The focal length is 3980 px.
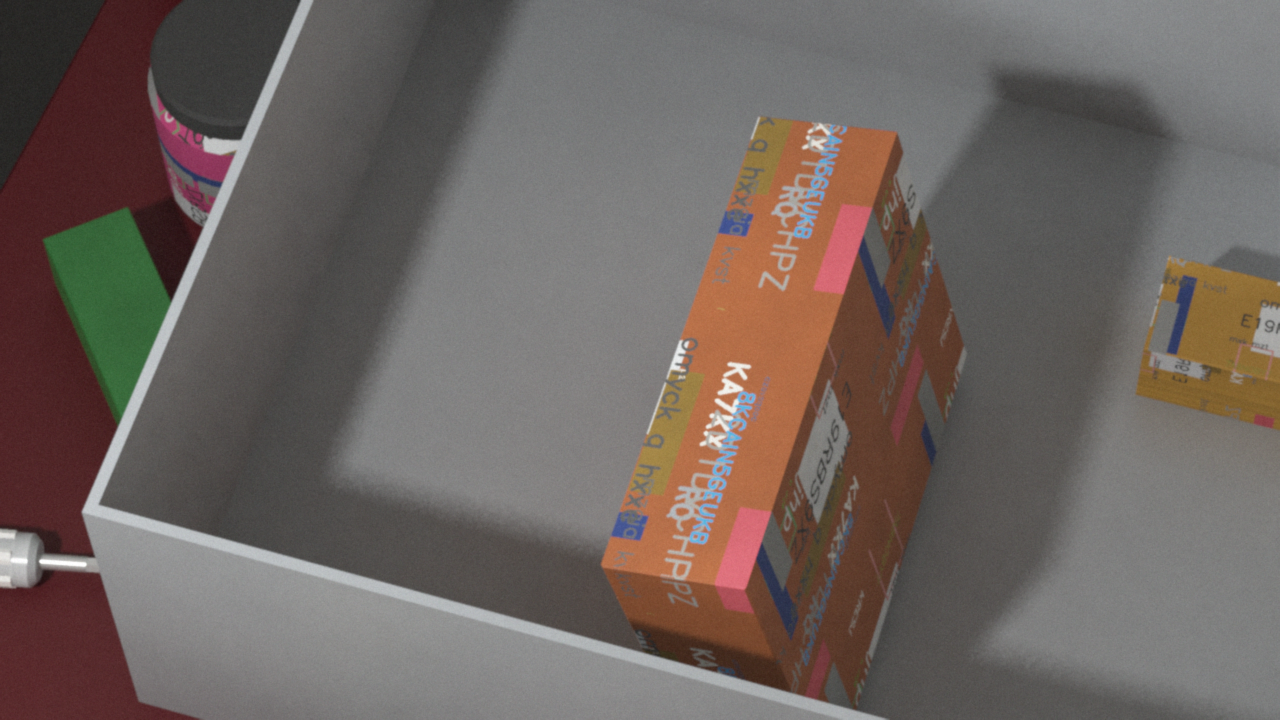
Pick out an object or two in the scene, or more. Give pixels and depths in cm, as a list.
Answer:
- box [793, 421]: 153.5 cm

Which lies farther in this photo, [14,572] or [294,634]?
[14,572]

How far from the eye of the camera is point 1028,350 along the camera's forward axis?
174.7cm

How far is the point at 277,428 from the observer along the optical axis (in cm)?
173.5

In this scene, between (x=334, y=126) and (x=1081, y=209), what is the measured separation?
0.336 meters

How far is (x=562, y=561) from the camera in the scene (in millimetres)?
1699

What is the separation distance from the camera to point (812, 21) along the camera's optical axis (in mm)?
1807

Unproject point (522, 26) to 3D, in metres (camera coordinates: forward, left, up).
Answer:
(1.839, 0.054, 0.154)

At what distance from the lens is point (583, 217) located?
5.859ft

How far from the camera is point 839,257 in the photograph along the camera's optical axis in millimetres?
1572

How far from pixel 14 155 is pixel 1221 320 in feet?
2.155

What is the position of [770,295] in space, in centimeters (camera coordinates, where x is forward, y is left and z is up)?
(157.0, -5.1, 2.5)

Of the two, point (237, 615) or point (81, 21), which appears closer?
point (237, 615)

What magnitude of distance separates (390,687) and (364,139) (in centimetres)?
30.8

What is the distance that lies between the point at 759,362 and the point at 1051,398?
0.225m

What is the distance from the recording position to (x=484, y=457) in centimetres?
172.5

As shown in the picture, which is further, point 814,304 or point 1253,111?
point 1253,111

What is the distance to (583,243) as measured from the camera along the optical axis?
1.779 meters
